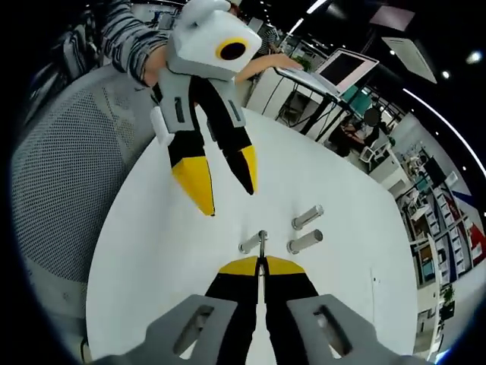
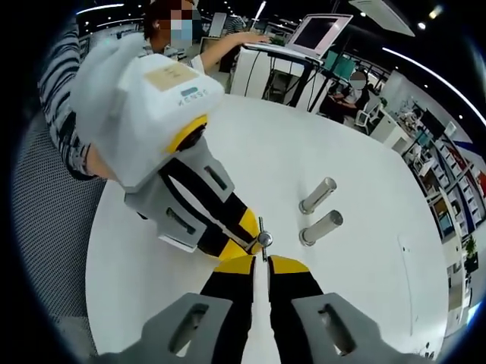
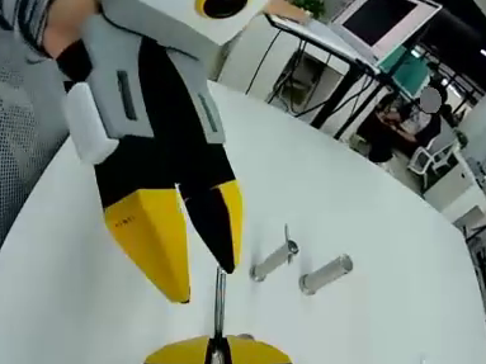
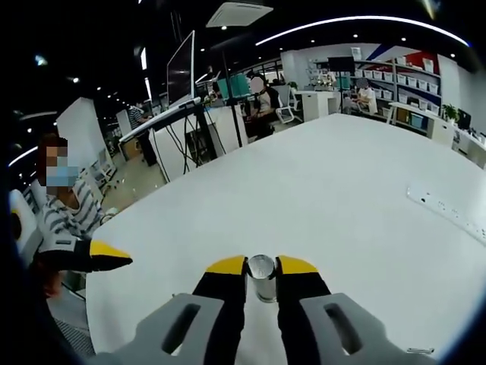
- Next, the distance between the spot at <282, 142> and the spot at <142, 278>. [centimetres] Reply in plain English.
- Looks like 45.8 centimetres.
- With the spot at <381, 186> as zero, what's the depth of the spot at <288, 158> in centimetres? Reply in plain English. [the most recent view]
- Close to 14.2 centimetres.
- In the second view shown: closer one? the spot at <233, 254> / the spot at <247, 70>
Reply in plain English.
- the spot at <233, 254>
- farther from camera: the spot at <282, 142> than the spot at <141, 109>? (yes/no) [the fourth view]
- no
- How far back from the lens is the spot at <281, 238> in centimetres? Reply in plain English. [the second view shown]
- 19.1 centimetres from the camera.
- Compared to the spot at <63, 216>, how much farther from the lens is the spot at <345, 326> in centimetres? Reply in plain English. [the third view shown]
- Depth difference is 6.4 centimetres.
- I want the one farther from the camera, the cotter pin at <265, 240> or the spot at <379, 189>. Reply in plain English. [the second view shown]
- That would be the spot at <379, 189>.
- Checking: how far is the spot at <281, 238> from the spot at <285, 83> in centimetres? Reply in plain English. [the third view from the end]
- About 245.3 centimetres, straight-line.
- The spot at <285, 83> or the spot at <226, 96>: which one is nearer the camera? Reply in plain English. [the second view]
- Going with the spot at <226, 96>.
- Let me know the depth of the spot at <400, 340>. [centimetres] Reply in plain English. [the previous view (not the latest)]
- Close to 29.4 centimetres.
